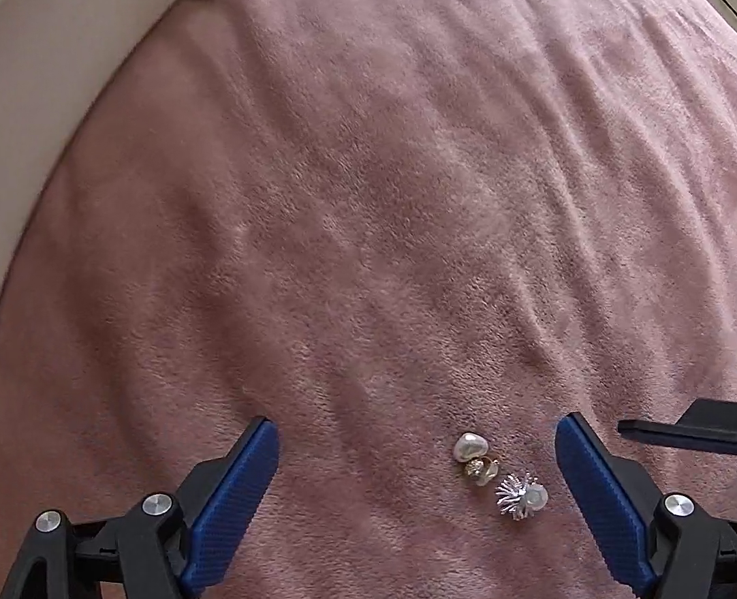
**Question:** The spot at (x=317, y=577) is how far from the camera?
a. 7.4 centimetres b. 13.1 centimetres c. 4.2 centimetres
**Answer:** b.

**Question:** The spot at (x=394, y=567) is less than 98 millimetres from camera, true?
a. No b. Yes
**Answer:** a.

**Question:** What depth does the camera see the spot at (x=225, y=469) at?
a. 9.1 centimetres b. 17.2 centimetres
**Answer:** a.

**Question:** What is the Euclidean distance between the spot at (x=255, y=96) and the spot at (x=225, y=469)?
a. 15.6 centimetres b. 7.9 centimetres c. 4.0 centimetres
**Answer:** a.

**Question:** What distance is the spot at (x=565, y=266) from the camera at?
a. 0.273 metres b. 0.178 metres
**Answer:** b.

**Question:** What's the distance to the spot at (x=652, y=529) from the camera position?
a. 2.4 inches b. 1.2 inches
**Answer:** a.

